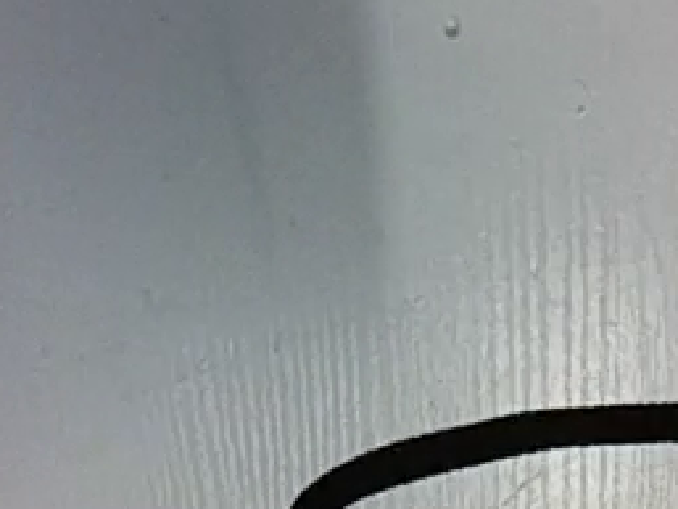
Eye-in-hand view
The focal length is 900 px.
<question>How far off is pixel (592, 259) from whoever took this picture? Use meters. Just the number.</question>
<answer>0.22</answer>
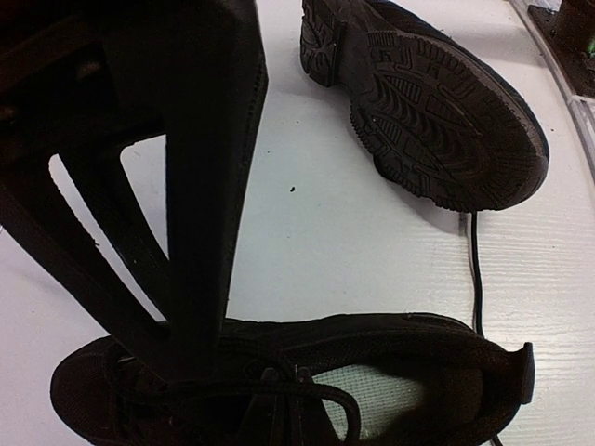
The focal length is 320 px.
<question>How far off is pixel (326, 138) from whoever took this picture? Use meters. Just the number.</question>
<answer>0.27</answer>
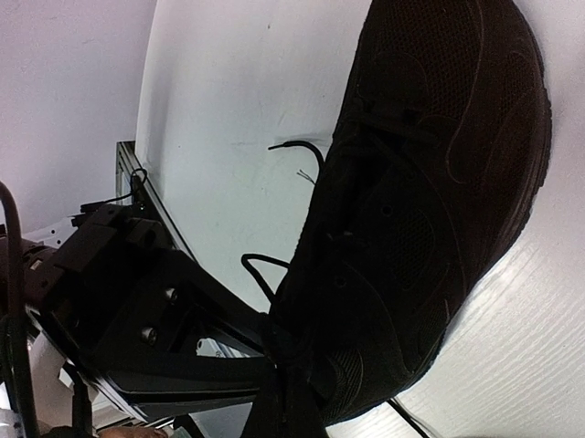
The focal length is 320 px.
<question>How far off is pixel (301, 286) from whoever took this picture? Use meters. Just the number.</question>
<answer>0.12</answer>
